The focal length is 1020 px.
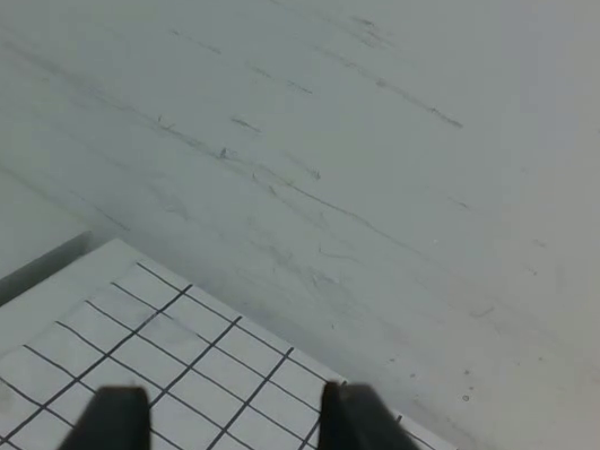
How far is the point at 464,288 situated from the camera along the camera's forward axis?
698 millimetres

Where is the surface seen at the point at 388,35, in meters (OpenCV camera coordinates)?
(0.055, -0.119, 0.644)

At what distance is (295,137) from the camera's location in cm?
69.8

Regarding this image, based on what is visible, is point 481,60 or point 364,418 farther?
point 481,60

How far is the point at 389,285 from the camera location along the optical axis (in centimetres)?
72.0

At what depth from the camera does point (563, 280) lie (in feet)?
2.20

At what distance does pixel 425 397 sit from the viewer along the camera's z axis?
0.75 m

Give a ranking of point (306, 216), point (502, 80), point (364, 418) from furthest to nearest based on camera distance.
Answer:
point (306, 216) → point (502, 80) → point (364, 418)

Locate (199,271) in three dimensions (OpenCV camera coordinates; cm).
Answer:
(-7.7, 3.6, 78.4)

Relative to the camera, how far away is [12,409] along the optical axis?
23.67 inches

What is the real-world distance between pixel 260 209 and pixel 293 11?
150mm

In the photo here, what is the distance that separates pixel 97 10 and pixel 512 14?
0.29 metres

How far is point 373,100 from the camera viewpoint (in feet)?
2.18

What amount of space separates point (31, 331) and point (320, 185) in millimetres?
220

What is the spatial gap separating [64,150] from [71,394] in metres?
0.23

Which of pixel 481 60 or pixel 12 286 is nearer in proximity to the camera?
pixel 481 60

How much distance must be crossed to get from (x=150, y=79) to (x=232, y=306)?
192 mm

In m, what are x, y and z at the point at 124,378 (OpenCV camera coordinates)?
(-0.116, 0.102, 0.671)

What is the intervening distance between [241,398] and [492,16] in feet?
1.00

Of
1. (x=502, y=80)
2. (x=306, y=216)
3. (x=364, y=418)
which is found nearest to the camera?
(x=364, y=418)

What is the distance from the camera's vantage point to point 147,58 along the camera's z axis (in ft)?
2.35

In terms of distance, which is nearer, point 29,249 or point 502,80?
point 502,80

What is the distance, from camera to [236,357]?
0.75 m
